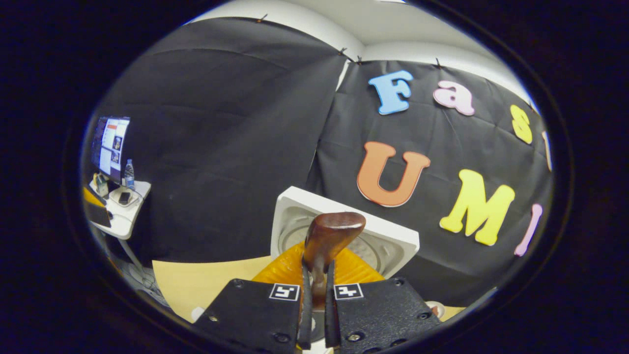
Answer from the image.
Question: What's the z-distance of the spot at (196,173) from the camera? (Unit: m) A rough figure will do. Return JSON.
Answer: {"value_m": 0.69}

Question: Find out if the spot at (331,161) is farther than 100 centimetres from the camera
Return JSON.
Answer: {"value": false}

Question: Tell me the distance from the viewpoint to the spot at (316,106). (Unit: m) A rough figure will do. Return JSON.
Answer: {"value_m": 0.79}

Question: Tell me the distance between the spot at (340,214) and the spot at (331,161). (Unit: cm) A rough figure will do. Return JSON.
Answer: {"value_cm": 78}

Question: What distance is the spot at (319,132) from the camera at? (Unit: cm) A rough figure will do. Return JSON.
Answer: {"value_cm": 89}

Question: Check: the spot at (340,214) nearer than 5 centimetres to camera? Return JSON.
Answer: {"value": false}

